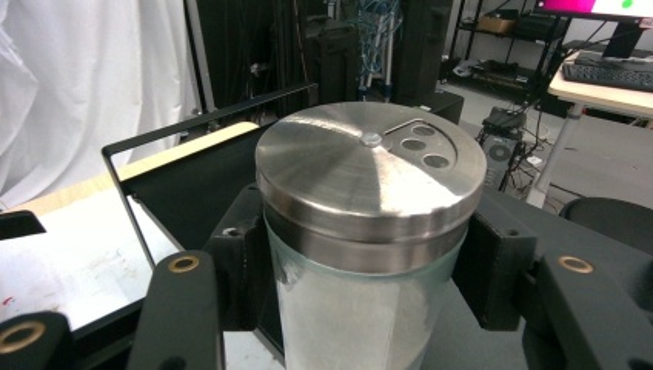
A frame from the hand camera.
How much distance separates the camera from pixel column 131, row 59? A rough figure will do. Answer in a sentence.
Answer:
Relative to the camera, pixel column 131, row 59 sits at a depth of 1.5 m.
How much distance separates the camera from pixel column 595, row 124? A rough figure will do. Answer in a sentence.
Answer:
Relative to the camera, pixel column 595, row 124 sits at a depth of 1.3 m.
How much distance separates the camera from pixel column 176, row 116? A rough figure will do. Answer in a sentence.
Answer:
Relative to the camera, pixel column 176, row 116 sits at a depth of 1.7 m.
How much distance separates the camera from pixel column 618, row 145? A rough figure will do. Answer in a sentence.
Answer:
Relative to the camera, pixel column 618, row 145 sits at a depth of 1.3 m.
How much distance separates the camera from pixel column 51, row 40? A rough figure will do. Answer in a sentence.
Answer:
Relative to the camera, pixel column 51, row 40 sits at a depth of 1.3 m.
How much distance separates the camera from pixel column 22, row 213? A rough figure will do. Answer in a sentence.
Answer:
Relative to the camera, pixel column 22, row 213 sits at a depth of 0.3 m.
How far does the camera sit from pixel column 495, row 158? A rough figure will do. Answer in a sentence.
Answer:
The distance from the camera to pixel column 495, row 158 is 1.5 m.
